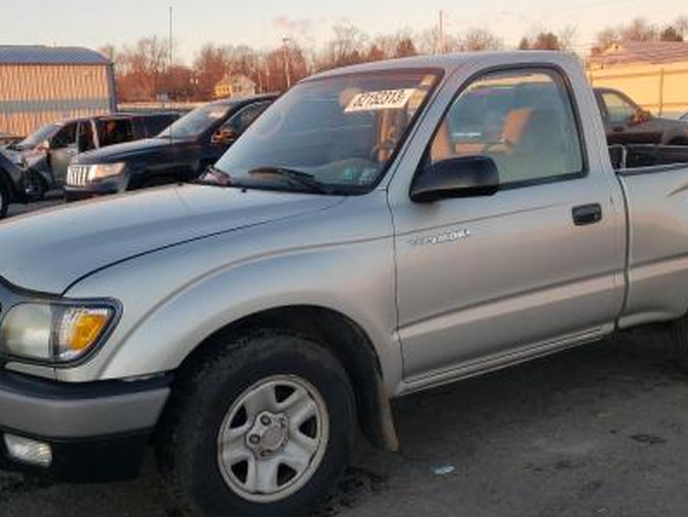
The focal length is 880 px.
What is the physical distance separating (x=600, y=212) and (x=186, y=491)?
92.3 inches

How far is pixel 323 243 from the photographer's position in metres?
3.44

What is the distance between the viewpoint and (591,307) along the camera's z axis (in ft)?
14.2

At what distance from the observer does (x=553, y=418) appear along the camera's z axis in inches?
181

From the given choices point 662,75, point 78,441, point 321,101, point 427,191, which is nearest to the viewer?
point 78,441

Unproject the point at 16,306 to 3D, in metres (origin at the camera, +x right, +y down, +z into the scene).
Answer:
(-1.15, 0.17, 3.14)

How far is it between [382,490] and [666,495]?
1.20 m

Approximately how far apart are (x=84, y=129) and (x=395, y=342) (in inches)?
655

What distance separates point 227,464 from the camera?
3287 mm

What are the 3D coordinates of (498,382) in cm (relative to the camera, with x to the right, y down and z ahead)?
(92, 74, 522)

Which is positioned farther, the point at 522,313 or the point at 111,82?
the point at 111,82

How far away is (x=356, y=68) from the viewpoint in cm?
468

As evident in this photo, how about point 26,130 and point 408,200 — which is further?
point 26,130

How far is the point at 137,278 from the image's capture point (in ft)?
10.1

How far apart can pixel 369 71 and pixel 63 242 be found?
182 centimetres

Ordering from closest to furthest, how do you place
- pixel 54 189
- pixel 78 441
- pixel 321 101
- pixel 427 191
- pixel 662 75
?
pixel 78 441
pixel 427 191
pixel 321 101
pixel 54 189
pixel 662 75

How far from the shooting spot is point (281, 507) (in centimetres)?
341

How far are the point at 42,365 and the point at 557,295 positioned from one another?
91.5 inches

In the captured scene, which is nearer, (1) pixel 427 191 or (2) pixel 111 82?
(1) pixel 427 191

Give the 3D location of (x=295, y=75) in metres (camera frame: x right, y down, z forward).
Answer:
(-4.11, -15.55, 76.33)

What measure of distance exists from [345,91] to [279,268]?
4.81ft

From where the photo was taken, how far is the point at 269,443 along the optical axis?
3.39m

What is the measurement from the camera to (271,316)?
341 centimetres
